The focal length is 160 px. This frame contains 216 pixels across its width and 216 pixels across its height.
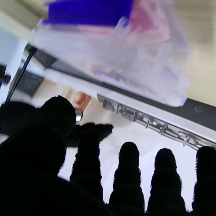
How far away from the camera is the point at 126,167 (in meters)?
0.127

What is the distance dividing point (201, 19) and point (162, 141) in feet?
1.352

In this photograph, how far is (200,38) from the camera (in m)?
0.161

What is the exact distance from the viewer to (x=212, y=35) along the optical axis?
0.489 feet

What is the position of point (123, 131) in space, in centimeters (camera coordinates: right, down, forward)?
(5.4, 7.9, 56.6)

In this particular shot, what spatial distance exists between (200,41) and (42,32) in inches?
7.23

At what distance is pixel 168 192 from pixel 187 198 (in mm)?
412

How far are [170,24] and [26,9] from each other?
0.994 ft

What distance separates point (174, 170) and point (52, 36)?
0.190 metres

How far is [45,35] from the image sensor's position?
204 millimetres

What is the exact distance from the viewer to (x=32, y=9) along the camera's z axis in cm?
32.7

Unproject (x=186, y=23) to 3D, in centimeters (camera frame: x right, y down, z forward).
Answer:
(7.3, -7.9, 15.1)

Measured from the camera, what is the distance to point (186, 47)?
177 millimetres

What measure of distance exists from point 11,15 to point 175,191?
0.391 meters

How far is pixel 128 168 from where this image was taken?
12.6 cm

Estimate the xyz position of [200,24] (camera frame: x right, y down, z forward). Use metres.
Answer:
(0.083, -0.074, 0.144)

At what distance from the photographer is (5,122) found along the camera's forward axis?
24.1 centimetres

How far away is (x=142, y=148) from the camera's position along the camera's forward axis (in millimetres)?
518
